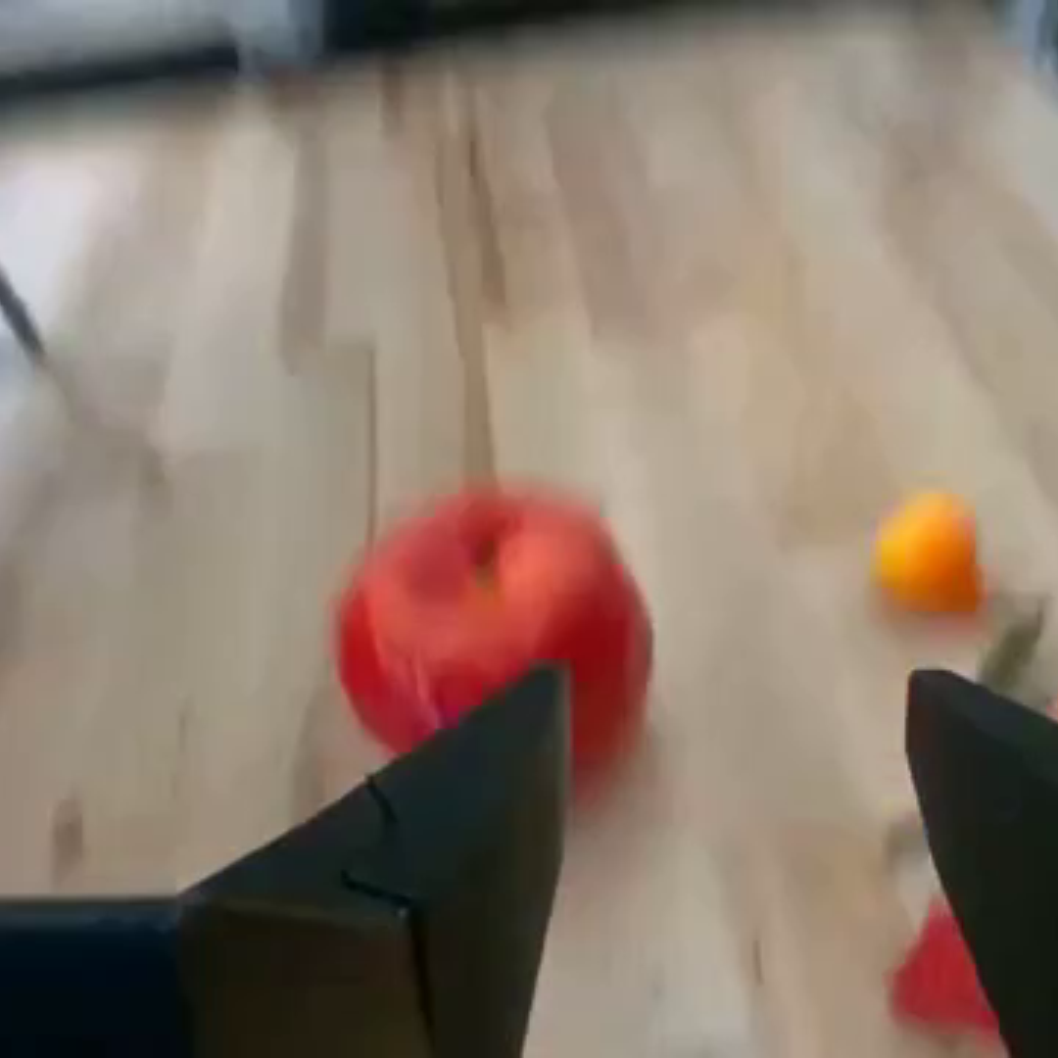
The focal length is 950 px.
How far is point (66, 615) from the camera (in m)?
0.32
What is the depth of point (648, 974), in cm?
23.1
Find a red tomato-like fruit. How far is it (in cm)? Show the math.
Location: (492, 592)
Edges: (341, 602), (652, 652)
Span in the image = sqrt((652 - 341)^2 + (652 - 602)^2) = 315 px
Actual span ≈ 7.6 cm
Distance = focal length * actual span / span in the image = 950 * 7.6 / 315 = 22.9 cm
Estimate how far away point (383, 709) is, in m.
0.22
